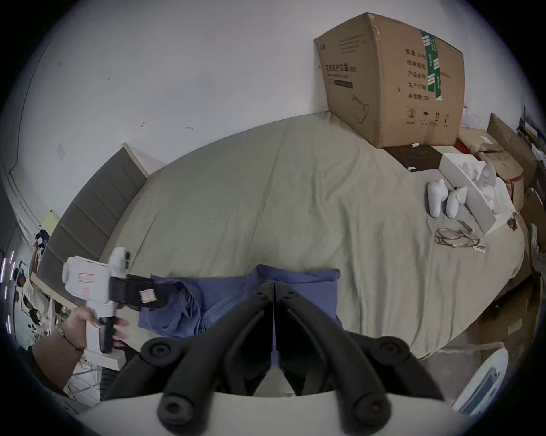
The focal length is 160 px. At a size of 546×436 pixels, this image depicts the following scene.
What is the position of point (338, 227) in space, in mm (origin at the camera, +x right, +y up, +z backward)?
(138, -19, -327)

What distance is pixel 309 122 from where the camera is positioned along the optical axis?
77.8 cm

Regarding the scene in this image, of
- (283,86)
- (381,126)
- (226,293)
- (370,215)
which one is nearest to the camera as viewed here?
(226,293)

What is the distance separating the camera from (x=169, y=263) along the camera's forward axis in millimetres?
388

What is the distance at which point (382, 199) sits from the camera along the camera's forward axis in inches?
13.32

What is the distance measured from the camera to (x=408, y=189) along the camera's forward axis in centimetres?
33.3

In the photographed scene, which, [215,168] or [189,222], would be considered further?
[215,168]

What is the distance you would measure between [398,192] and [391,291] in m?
0.257

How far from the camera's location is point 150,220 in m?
0.578

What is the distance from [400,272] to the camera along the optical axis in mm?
226

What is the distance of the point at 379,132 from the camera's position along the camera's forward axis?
1.459 feet

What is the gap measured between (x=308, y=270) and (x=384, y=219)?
20.4cm

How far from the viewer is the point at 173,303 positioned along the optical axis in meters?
0.269

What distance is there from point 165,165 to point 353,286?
4.694ft

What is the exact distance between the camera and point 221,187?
554mm

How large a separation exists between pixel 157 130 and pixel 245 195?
101.6 cm

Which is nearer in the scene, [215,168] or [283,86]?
[215,168]

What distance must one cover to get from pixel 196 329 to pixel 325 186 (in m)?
0.447

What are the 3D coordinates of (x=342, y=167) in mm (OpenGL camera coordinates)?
(212, 153, -451)

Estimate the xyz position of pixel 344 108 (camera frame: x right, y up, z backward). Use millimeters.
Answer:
(356, 547, -641)

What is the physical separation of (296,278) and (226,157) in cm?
66.2

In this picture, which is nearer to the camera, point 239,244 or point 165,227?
point 239,244

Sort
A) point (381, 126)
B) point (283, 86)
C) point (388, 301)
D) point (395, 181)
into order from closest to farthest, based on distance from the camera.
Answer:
point (388, 301) → point (395, 181) → point (381, 126) → point (283, 86)
